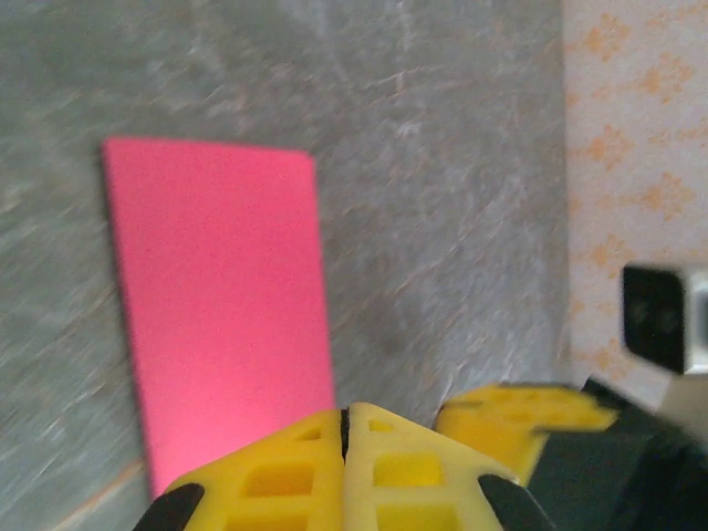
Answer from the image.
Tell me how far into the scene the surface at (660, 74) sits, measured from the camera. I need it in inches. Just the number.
20.5
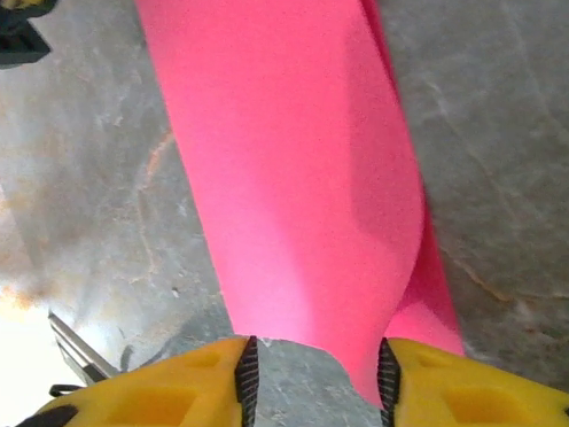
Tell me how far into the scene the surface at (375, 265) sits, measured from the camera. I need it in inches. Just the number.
4.2
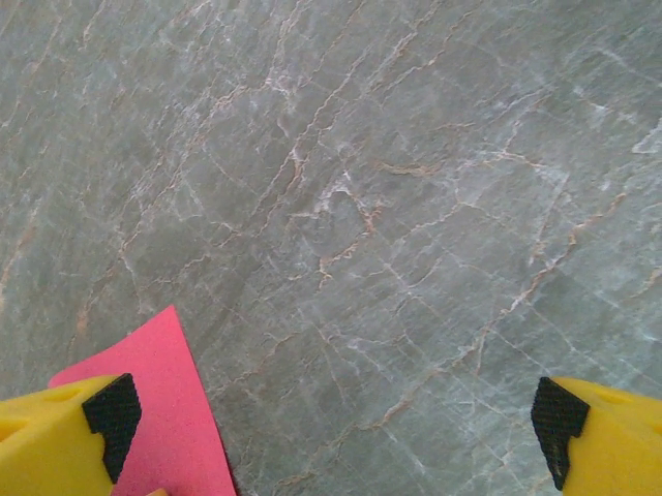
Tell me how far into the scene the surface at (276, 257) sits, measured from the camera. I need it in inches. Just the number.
8.0
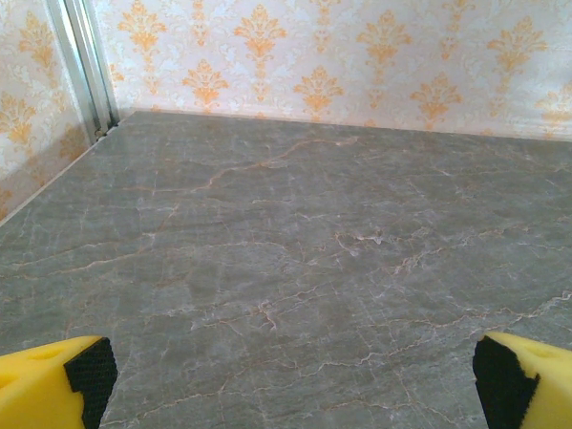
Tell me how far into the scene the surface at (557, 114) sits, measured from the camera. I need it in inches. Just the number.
17.4
